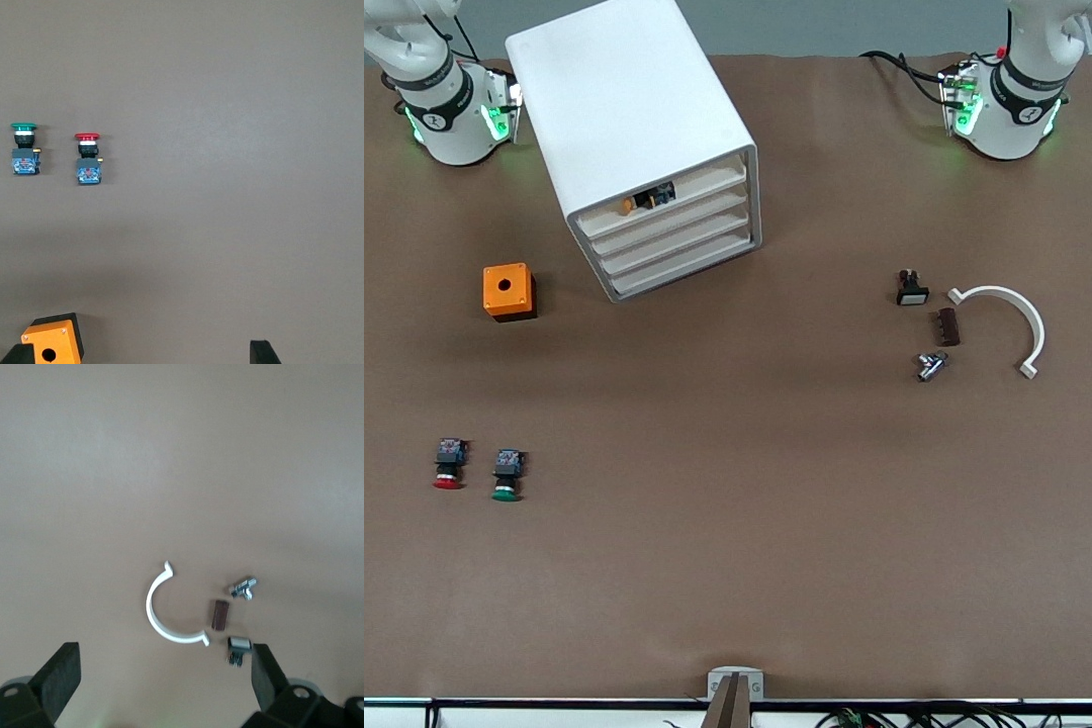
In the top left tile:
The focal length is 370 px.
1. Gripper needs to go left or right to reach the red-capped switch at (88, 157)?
left
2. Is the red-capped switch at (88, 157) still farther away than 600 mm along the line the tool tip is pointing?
no
